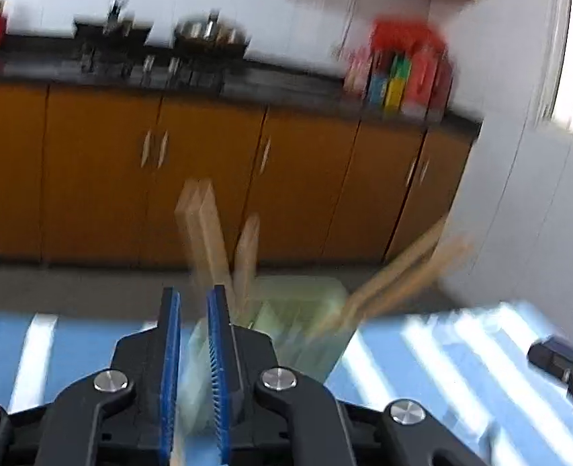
Looking at this photo, is the point at (x=43, y=135) or the point at (x=165, y=144) farther from where the picture was taken?
A: the point at (x=43, y=135) B: the point at (x=165, y=144)
=> B
I'd like to know the distance between the point at (x=165, y=144) and the point at (x=275, y=299).
A: 4 ft B: 2 ft
=> A
Which sits in front relative to the camera, the point at (x=60, y=160) or the point at (x=205, y=452)?
A: the point at (x=205, y=452) B: the point at (x=60, y=160)
=> A
How far is the point at (x=43, y=135) away from the point at (x=205, y=452)?
A: 2 ft B: 4 ft C: 8 ft D: 18 ft
=> B
The point at (x=256, y=197) and the point at (x=29, y=302): which of them is farther from the lens?
A: the point at (x=256, y=197) B: the point at (x=29, y=302)
=> A
